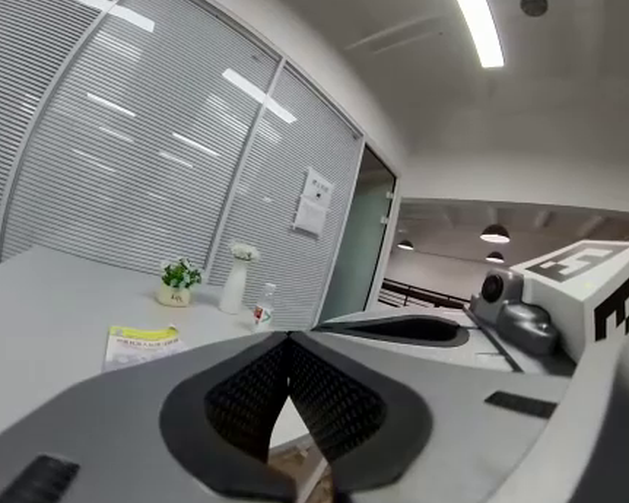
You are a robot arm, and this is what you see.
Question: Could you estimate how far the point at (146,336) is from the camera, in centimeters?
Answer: About 46.7 centimeters from the camera.

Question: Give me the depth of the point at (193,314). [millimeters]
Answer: Roughly 759 millimeters from the viewpoint.

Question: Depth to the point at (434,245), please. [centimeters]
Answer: I'd say 511.5 centimeters.

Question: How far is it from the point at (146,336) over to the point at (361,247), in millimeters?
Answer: ~2657 millimeters

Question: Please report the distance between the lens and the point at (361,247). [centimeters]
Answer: That's 289.6 centimeters.

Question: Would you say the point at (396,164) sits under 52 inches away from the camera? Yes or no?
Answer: No

